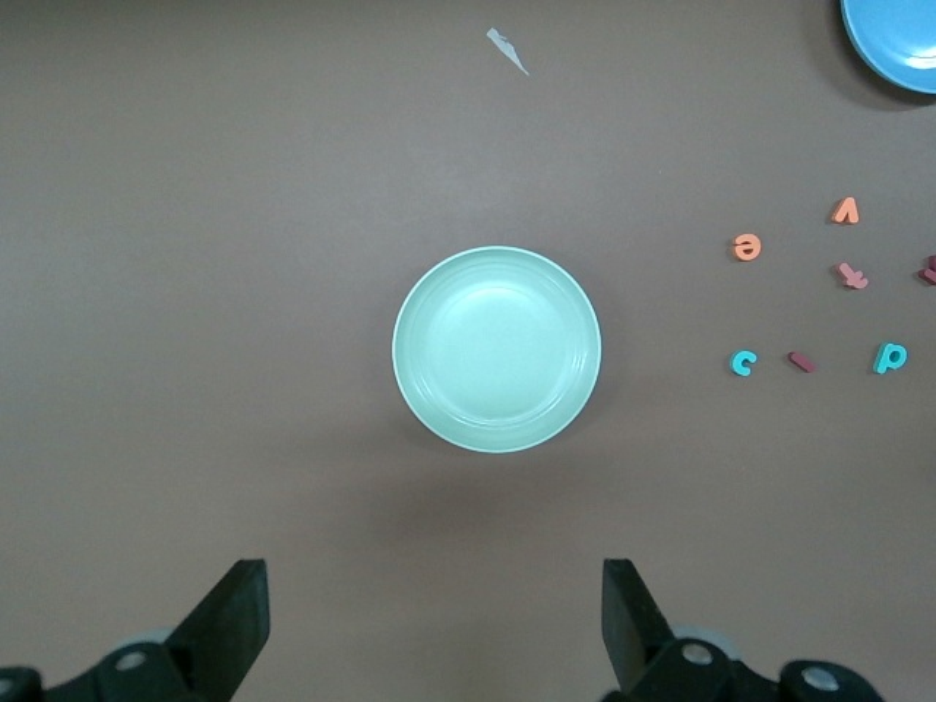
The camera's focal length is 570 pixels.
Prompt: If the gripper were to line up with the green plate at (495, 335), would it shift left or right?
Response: right

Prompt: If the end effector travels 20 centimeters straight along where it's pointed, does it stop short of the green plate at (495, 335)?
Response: yes

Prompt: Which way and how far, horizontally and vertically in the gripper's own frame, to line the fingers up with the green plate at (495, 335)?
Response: 3.2 centimeters right / 4.9 centimeters up

